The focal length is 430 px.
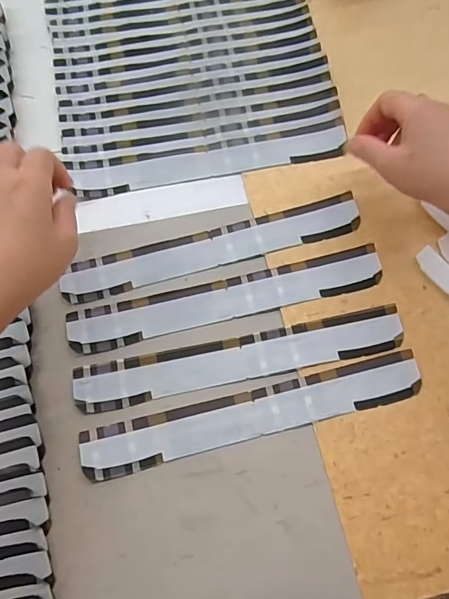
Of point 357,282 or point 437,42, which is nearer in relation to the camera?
point 357,282

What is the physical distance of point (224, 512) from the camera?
30.4 cm

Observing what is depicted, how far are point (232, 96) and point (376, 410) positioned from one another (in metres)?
0.313

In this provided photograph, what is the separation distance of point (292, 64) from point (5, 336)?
1.188 ft

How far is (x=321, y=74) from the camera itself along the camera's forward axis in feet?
1.360

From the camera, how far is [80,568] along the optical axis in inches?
11.36

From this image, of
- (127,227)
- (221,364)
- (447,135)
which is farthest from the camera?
(127,227)

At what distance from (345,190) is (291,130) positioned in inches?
3.08

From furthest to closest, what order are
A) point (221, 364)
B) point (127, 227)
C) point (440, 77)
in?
point (440, 77) → point (127, 227) → point (221, 364)

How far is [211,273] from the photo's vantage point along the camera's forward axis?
36.2cm

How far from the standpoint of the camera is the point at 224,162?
0.393 metres

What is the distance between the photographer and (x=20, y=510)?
0.291 m

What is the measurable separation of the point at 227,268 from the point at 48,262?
6.05 inches

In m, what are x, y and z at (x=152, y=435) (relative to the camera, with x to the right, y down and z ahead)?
(-0.054, 0.102, 0.319)

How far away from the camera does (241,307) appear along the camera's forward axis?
35.3 centimetres

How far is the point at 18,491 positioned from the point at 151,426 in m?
0.099

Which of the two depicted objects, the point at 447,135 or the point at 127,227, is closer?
the point at 447,135

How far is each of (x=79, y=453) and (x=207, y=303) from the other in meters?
0.149

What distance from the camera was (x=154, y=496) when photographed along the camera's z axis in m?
0.305

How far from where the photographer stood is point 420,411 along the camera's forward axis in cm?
33.0

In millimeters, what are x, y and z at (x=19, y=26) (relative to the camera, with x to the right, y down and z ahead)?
(-202, -269, 420)

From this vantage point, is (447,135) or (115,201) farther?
(115,201)

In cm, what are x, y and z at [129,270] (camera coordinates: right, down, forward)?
(-8.0, -2.5, 36.1)
